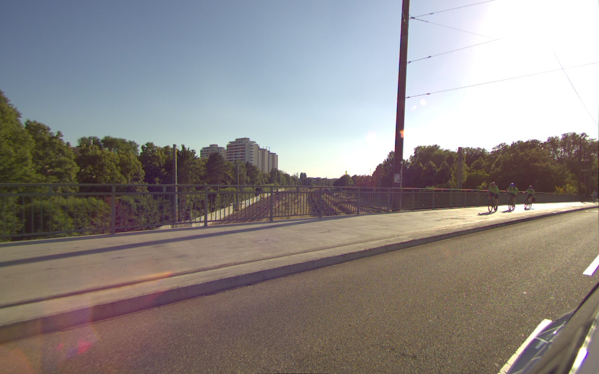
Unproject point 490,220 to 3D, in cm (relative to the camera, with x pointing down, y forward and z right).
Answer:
(141, 1228, 772)

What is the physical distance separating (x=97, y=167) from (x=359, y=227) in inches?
2324

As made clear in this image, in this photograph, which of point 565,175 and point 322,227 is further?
point 565,175

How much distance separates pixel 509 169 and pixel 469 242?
232 feet

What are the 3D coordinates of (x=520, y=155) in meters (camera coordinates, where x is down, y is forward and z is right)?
(-6.44, 73.35, 53.21)

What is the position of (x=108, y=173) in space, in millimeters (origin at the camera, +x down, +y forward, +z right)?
(-1654, 54291, -32866)

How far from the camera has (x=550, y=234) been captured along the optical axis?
9985mm

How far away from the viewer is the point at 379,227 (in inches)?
367

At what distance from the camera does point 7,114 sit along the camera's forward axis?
32.3 meters

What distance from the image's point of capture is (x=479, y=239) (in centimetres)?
876

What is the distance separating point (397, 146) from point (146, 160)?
221 feet

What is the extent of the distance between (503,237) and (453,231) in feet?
4.43

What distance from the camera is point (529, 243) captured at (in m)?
8.22

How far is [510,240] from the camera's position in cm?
880

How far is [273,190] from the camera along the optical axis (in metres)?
10.7

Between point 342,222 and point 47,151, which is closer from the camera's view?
point 342,222

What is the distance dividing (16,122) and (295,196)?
4184cm

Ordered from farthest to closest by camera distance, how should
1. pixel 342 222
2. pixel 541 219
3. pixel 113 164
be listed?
1. pixel 113 164
2. pixel 541 219
3. pixel 342 222

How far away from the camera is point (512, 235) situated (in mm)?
9700

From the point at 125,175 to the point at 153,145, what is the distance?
13.3 meters

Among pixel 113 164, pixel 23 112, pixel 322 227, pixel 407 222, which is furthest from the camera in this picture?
pixel 113 164

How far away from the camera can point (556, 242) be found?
8560mm

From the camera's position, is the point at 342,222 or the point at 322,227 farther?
the point at 342,222
